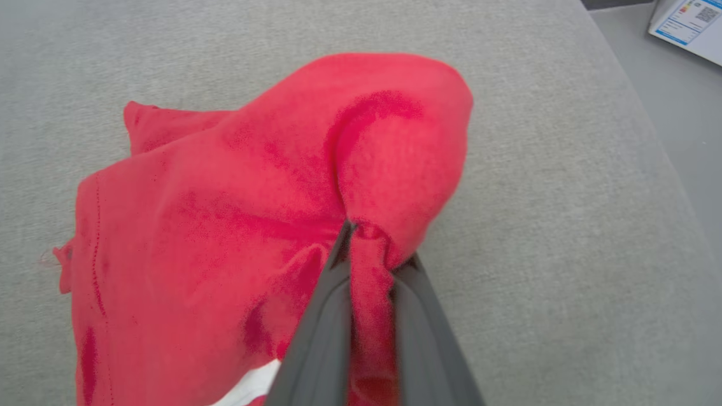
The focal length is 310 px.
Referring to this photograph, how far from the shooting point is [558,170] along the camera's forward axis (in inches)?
7.32

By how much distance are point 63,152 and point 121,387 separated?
6.46 inches

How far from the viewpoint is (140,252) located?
151 mm

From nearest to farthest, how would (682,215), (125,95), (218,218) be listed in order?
1. (218,218)
2. (682,215)
3. (125,95)

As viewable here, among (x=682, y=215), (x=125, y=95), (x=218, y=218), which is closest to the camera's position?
(x=218, y=218)

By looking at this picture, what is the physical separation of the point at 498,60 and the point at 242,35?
0.615ft

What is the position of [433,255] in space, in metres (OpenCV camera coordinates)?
(0.042, 0.030, 0.178)

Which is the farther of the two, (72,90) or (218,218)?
(72,90)

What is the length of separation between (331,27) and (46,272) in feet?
0.812

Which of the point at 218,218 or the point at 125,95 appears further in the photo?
the point at 125,95

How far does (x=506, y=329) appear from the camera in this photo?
16.3cm

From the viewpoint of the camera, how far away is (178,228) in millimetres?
140

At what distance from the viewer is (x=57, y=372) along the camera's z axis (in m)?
0.175

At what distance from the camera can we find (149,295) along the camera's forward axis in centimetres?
14.6

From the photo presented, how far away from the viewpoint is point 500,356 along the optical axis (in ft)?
0.525

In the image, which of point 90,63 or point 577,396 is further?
point 90,63

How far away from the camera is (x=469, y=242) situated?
0.178 meters

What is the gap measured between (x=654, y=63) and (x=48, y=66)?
93.2cm

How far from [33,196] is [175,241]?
0.149 metres

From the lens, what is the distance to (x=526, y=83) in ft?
0.677

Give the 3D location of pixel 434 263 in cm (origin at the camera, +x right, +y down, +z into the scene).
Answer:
(4.2, 3.4, 17.6)

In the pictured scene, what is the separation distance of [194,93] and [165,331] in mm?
157

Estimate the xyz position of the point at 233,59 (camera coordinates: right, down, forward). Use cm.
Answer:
(-9.2, -10.3, 22.4)
